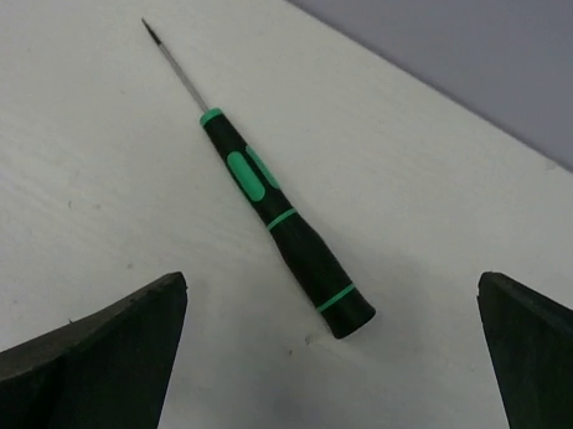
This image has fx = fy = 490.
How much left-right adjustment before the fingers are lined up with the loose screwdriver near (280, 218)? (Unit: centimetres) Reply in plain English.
Estimate: 1.8 centimetres to the left.

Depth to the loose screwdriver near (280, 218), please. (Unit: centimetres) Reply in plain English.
About 17.8 centimetres.

